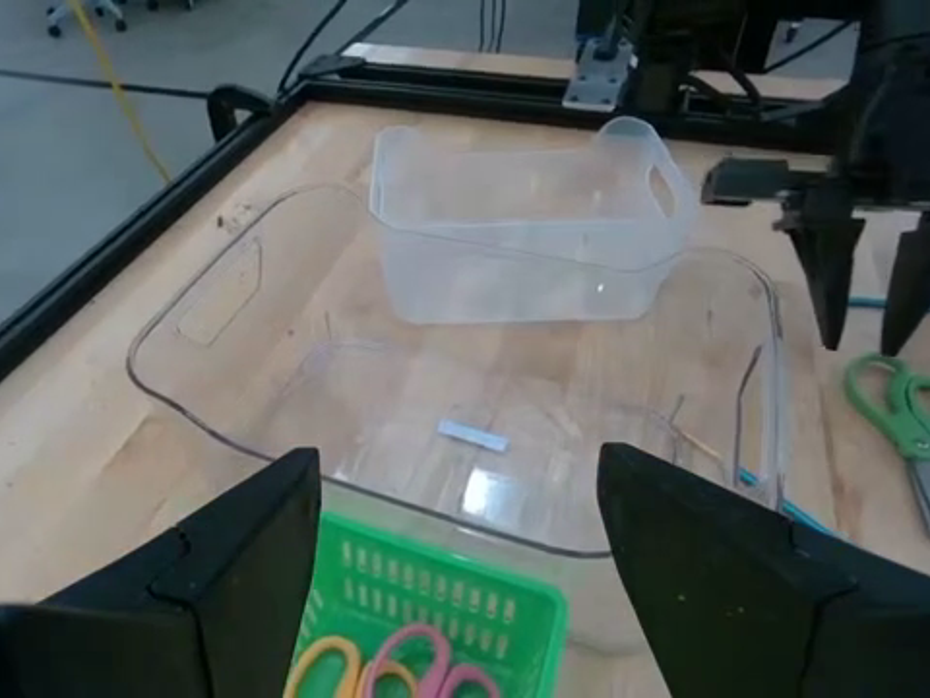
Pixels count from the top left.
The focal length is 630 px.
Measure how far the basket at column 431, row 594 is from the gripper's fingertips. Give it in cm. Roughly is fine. 16cm
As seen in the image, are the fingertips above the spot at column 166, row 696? yes
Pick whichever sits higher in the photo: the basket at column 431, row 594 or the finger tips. the finger tips
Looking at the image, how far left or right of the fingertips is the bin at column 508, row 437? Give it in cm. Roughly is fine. 5cm right
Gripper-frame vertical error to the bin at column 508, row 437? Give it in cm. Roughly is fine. 11cm down
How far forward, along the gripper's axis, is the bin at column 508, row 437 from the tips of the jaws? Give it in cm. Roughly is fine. 22cm
